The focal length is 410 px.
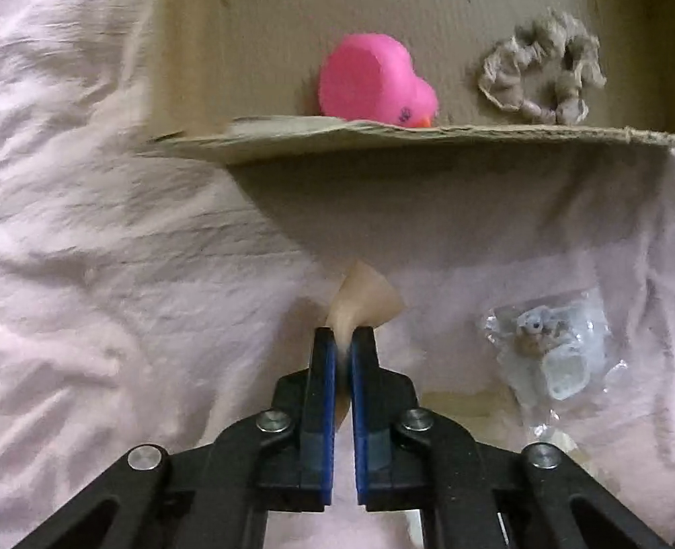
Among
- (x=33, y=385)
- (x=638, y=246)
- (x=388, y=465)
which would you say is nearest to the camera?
(x=388, y=465)

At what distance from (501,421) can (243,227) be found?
5.08 inches

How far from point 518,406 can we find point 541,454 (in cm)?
9.8

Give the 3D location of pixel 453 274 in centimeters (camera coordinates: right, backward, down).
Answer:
(4.7, -16.3, 0.0)

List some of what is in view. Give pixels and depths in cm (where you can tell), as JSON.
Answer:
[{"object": "pink rubber duck", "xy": [374, 82], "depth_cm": 14.0}, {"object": "clear plastic packet", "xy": [545, 354]}]

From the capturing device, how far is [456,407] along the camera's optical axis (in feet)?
0.502

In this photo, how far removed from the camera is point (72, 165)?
0.150 m

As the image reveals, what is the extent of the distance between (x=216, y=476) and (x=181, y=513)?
0.013 metres

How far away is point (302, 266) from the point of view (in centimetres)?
15.3

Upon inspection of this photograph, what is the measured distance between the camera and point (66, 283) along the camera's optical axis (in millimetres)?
148

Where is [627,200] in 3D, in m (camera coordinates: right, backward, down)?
(0.154, -0.178, -0.035)

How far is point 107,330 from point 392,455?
126 millimetres

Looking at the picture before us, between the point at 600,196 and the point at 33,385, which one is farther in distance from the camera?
the point at 600,196

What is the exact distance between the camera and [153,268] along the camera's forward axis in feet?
0.473

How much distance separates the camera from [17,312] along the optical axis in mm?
146

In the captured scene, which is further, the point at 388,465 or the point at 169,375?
the point at 169,375

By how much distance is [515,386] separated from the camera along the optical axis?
15.9cm

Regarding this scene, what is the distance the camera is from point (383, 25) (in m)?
0.166
